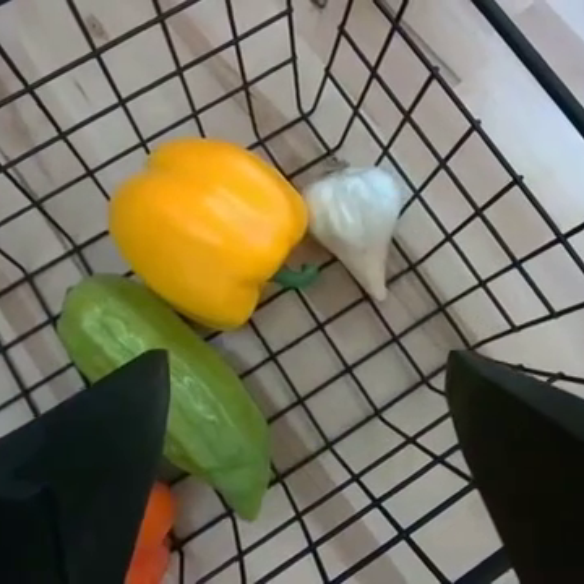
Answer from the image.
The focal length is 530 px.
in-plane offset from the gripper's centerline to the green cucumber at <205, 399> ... Left: 0.038 m, then down: 0.062 m.
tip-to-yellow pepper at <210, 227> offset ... Left: 0.035 m, then up: 0.005 m, then forward: 0.104 m.
